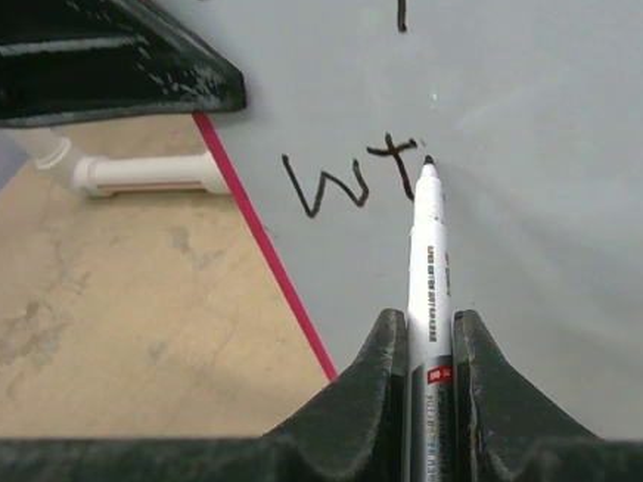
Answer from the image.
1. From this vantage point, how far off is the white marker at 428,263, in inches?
I'd estimate 6.2 inches.
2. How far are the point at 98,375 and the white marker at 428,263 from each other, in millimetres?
Approximately 367 millimetres.
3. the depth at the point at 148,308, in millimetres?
Somewhere near 482 millimetres.
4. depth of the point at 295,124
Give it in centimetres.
22.5 centimetres from the camera.
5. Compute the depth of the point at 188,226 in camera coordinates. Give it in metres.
Its depth is about 0.513 metres.
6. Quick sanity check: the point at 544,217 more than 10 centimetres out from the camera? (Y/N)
Y.
